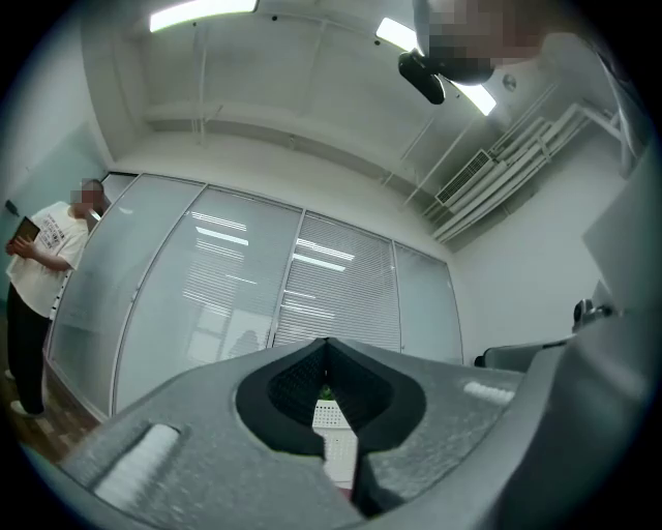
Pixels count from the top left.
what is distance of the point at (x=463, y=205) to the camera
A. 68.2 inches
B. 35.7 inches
A

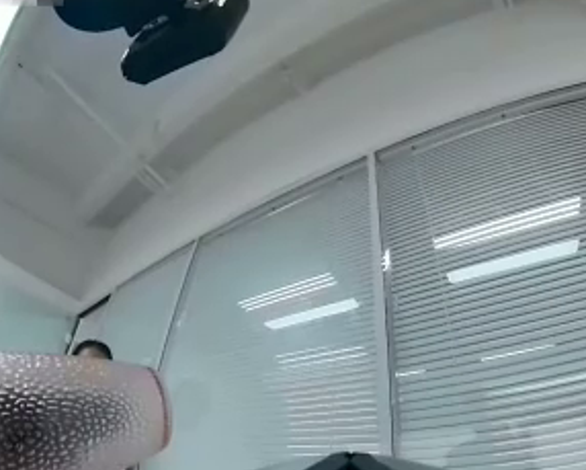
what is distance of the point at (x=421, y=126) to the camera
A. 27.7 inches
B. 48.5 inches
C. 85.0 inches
B

